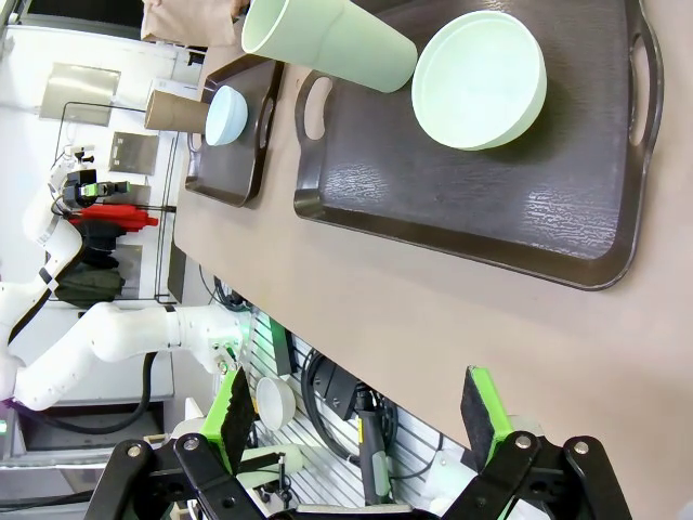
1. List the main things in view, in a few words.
Trays, bowls, cups, table, robot arm, gripper, cables
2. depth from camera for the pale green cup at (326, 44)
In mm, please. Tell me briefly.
Approximately 299 mm.
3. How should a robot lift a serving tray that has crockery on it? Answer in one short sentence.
Hold it by both handles and keep it level so nothing slides off.
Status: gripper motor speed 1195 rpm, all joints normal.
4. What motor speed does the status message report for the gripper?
1195 rpm
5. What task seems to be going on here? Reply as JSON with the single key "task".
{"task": "arranging or clearing tableware on trays"}
